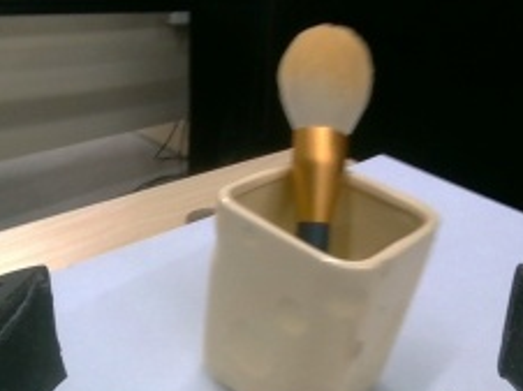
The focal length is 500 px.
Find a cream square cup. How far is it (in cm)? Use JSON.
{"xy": [306, 306], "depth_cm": 20.1}
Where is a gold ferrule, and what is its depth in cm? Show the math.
Pixel: (320, 144)
Opposite edges: (320, 128), (320, 220)
Size in pixels = 220 − 128 = 92 px
Real size ≈ 4.4 cm
Depth = focal length × real size ÷ size in pixels = 500 × 4.4 ÷ 92 = 23.9 cm
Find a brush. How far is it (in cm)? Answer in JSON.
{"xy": [327, 65], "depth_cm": 23.0}
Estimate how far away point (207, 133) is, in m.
1.37
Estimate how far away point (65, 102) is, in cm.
148.4
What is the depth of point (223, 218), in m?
0.21
